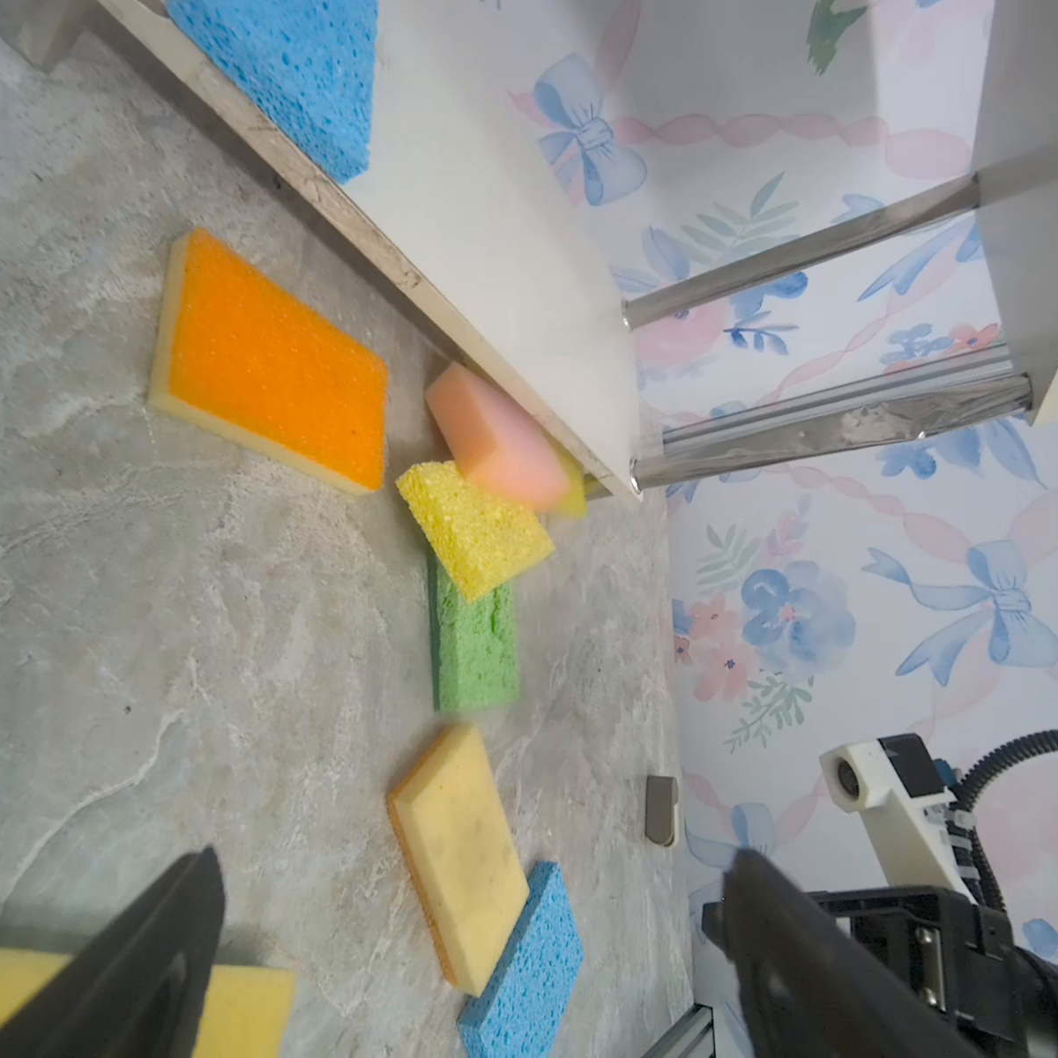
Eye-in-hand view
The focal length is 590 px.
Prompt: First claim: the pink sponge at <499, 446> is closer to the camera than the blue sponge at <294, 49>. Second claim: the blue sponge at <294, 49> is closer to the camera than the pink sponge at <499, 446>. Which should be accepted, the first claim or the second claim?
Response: the second claim

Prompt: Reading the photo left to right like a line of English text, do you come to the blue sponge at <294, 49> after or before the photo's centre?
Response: before

